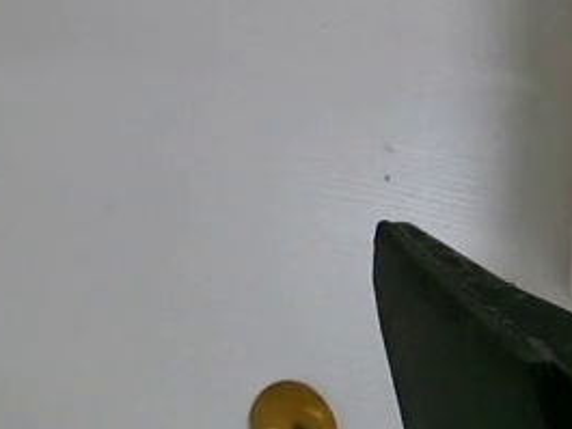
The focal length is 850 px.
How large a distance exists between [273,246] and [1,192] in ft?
0.484

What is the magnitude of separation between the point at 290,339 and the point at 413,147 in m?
0.123

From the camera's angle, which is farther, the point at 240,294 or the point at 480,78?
the point at 480,78

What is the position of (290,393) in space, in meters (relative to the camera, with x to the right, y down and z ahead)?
(0.001, 0.090, 0.442)

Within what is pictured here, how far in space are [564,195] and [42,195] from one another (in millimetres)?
281

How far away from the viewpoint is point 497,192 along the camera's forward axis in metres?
0.471

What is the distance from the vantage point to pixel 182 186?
450 mm

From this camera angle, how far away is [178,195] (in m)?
0.449

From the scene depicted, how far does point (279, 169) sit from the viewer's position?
1.502 feet

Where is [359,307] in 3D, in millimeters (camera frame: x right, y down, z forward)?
(37, 48, 454)

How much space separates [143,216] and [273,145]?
8.0 cm

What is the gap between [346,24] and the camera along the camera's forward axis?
0.473 meters

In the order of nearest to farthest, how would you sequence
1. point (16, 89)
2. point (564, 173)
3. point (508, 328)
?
1. point (508, 328)
2. point (16, 89)
3. point (564, 173)

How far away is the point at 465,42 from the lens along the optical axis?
480mm

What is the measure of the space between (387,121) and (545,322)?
0.375 m

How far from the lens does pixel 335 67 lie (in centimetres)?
46.9

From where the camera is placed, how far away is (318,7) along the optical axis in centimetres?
47.2

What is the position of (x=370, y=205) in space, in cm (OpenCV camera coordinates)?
(4.4, -0.5, 46.1)

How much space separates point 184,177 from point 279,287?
0.251ft

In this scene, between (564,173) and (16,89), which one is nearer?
(16,89)

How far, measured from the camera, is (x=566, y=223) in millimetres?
473

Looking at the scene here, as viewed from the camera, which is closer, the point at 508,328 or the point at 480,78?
the point at 508,328

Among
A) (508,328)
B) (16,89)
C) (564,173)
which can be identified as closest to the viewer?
(508,328)
